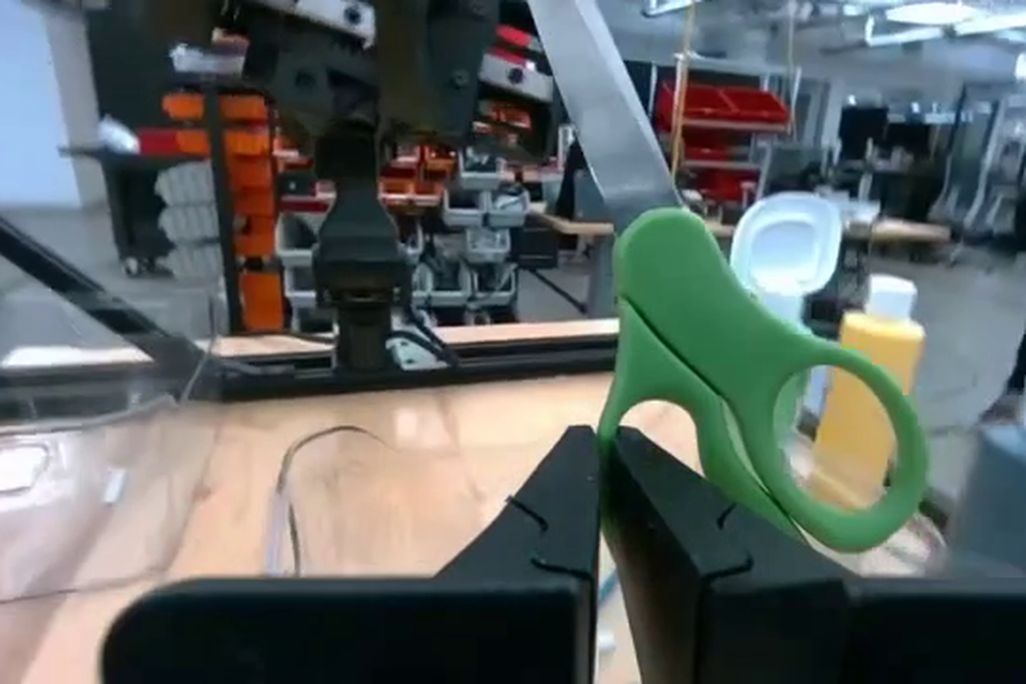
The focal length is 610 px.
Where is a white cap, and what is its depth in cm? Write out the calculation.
Pixel: (890, 291)
Edges: (868, 293), (915, 301)
Span in pixels = √((915 - 868)² + (301 - 293)²) = 48 px
Actual span ≈ 3.0 cm
Distance = focal length × actual span / span in pixels = 610 × 3.0 / 48 = 38.1 cm
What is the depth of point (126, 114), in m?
3.668
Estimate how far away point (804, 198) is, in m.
2.104
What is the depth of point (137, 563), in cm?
35.3
